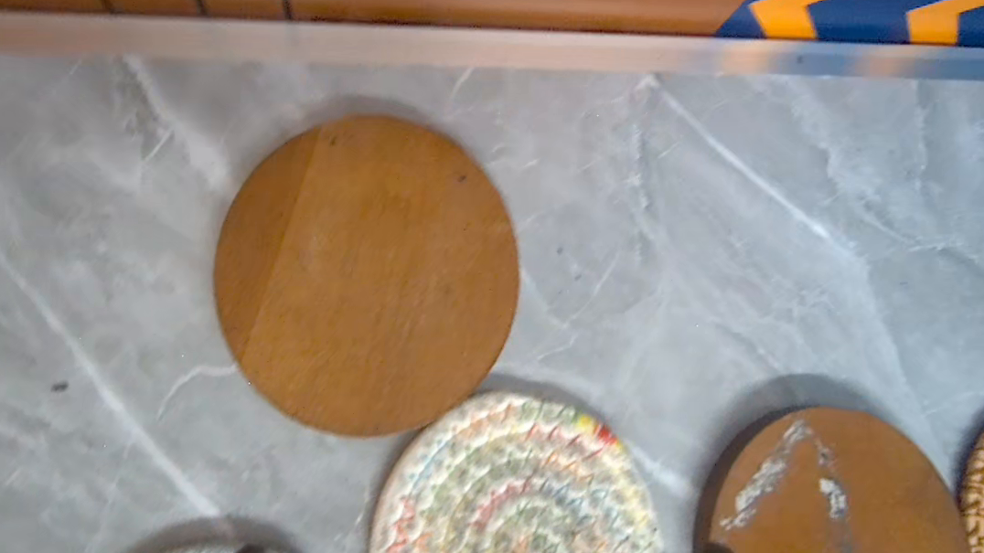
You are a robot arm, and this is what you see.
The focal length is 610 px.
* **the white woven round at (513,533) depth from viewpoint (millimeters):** 220
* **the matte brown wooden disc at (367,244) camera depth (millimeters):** 225
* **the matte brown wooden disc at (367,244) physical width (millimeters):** 107
